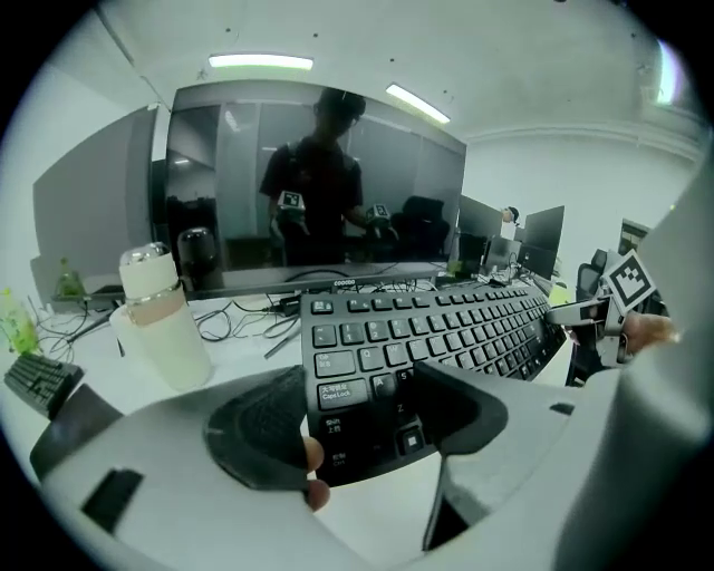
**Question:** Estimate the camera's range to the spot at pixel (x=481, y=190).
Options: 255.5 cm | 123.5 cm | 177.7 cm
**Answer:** 255.5 cm

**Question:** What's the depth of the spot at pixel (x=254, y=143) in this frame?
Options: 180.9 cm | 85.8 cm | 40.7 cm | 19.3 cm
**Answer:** 19.3 cm

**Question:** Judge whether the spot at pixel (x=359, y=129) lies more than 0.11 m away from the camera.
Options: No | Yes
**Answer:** Yes

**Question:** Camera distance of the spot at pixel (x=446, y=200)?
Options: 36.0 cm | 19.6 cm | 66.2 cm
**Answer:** 36.0 cm

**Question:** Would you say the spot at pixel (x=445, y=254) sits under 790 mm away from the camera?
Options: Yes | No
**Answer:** Yes

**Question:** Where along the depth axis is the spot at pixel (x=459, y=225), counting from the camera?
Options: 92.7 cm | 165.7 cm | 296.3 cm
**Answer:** 92.7 cm

